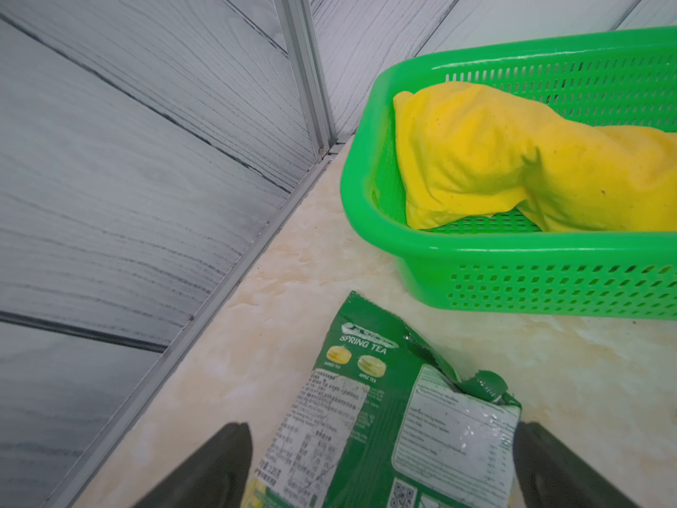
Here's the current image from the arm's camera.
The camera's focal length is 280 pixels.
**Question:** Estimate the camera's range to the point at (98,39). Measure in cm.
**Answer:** I'd say 23.1 centimeters.

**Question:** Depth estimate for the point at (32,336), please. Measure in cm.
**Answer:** 22.6 centimeters from the camera.

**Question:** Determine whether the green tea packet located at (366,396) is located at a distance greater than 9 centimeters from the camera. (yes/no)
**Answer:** Yes.

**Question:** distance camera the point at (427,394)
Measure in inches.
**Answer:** Close to 5.7 inches.

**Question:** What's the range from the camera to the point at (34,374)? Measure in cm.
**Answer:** The point at (34,374) sits about 22.6 centimeters away.

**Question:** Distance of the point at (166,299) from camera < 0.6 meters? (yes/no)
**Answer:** Yes.

